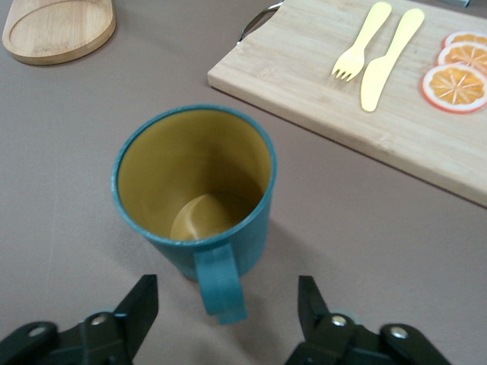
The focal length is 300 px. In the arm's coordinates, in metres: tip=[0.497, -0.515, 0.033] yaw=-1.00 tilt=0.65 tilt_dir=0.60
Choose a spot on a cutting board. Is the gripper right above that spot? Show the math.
Cutting board: pixel (278, 70)
Spot straight below the gripper: (227, 297)
Error right in the picture ≈ 0.046 m
Error up in the picture ≈ 0.225 m
Picture right, in the arm's axes = (cos(yaw), sin(yaw)) = (cos(-1.00), sin(-1.00)) = (0.540, -0.841)
Picture up, in the arm's axes = (-sin(yaw), cos(yaw)) = (0.841, 0.540)
Move = error right × picture right + error up × picture up = 0.046 × (0.540, -0.841) + 0.225 × (0.841, 0.540) = (0.214, 0.083) m
Target = tip + move = (0.497, -0.515) + (0.214, 0.083) = (0.711, -0.432) m
Distance to move = √(0.214² + 0.083²) = 0.230 m
Lined up (within 0.02 m)? 0.230 ≥ 0.02, so no
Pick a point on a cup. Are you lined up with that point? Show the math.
Cup: pixel (193, 176)
Spot straight below the gripper: (227, 297)
Error right in the picture ≈ -0.029 m
Error up in the picture ≈ 0.089 m
Picture right, in the arm's axes = (cos(yaw), sin(yaw)) = (cos(-1.00), sin(-1.00)) = (0.540, -0.841)
Picture up, in the arm's axes = (-sin(yaw), cos(yaw)) = (0.841, 0.540)
Move = error right × picture right + error up × picture up = -0.029 × (0.540, -0.841) + 0.089 × (0.841, 0.540) = (0.059, 0.072) m
Target = tip + move = (0.497, -0.515) + (0.059, 0.072) = (0.556, -0.443) m
Distance to move = √(0.059² + 0.072²) = 0.093 m
Lined up (within 0.02 m)? 0.093 ≥ 0.02, so no
